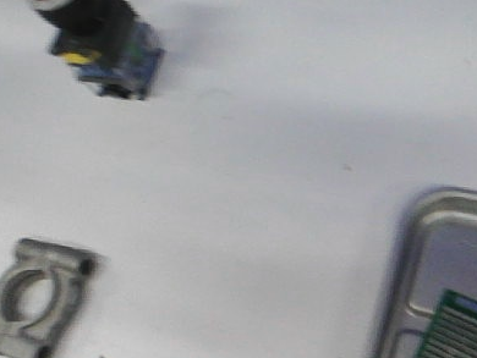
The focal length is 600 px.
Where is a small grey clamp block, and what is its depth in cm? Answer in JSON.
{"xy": [3, 331], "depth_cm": 25.9}
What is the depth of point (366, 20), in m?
0.289
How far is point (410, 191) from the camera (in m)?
0.246
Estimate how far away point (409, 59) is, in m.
0.273
